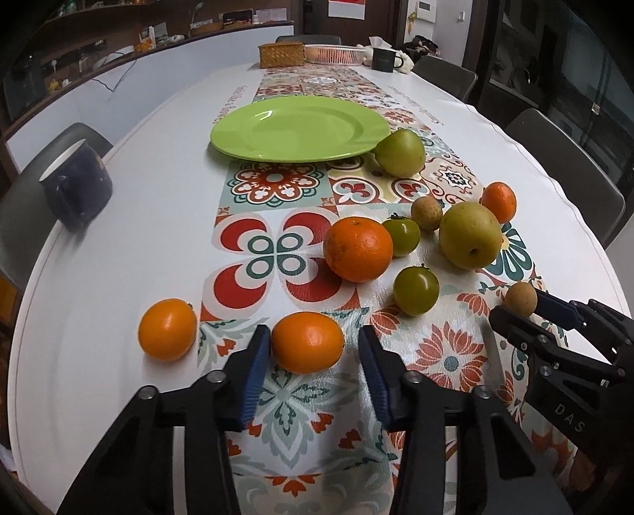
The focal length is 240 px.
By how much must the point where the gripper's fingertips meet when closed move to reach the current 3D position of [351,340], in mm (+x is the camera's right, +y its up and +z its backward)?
(21, -5, -3)

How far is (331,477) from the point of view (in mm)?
89

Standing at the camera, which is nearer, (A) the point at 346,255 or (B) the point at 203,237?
(A) the point at 346,255

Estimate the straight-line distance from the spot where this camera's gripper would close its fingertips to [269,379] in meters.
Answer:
0.04

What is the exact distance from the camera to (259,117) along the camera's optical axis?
0.29 meters

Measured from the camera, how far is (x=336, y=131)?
0.27m

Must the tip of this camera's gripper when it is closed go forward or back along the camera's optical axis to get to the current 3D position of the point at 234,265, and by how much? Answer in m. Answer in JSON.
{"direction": "forward", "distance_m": 0.030}

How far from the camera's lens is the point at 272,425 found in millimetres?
106

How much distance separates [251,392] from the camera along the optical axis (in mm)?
79

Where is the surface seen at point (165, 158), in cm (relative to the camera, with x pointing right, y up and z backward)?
(-20.0, 14.9, -25.7)

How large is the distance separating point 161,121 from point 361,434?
1.919 ft

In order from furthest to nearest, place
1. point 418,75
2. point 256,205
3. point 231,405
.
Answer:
1. point 418,75
2. point 256,205
3. point 231,405

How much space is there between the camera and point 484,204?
0.611ft

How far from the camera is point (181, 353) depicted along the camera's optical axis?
0.372 ft

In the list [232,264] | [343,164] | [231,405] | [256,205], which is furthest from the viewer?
[343,164]

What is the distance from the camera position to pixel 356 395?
0.12 meters

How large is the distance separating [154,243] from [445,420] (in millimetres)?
223

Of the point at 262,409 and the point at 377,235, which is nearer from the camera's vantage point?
the point at 262,409

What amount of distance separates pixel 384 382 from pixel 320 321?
0.143 ft

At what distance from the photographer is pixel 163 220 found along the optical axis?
18.7 centimetres

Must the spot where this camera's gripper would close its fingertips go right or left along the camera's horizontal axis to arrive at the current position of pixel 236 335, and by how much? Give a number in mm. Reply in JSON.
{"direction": "left", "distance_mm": 45}

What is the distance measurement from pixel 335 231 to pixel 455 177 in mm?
196

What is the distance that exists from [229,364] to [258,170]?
7.73 inches

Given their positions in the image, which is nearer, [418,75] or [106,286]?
[106,286]

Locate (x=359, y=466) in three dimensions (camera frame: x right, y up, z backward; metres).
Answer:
(0.023, -0.100, -0.092)

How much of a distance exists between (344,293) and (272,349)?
0.06m

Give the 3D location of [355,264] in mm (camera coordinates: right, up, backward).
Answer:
(22, 3, -131)
